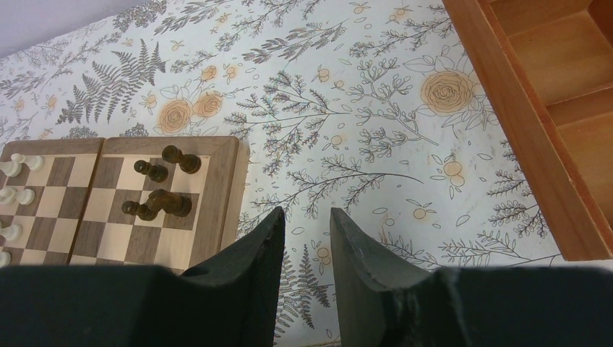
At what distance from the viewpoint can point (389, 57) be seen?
0.28m

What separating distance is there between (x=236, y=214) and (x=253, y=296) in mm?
204

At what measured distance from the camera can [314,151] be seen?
26.9 centimetres

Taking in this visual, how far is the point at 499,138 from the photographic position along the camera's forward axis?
231 mm

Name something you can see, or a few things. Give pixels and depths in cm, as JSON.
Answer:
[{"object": "orange tray", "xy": [506, 108], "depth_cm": 21.6}, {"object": "floral tabletop", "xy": [362, 108], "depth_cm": 26.9}]

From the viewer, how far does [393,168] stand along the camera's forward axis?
24.6 centimetres

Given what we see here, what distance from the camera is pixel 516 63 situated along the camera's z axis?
0.638ft

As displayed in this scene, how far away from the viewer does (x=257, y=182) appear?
0.28 m

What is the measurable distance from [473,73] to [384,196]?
0.407ft

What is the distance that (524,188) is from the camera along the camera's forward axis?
0.711ft

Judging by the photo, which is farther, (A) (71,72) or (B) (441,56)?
(A) (71,72)

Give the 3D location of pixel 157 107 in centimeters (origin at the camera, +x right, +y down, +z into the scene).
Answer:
(-16.4, -7.5, 33.5)

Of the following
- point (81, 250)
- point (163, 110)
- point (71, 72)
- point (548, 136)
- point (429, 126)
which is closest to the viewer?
point (548, 136)

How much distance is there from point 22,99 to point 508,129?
21.89 inches

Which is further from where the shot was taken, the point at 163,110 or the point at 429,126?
the point at 163,110

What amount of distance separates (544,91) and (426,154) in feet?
0.31

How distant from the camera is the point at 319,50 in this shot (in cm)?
29.9

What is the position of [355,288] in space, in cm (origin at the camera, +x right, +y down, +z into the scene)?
(1.0, 2.5, 6.9)
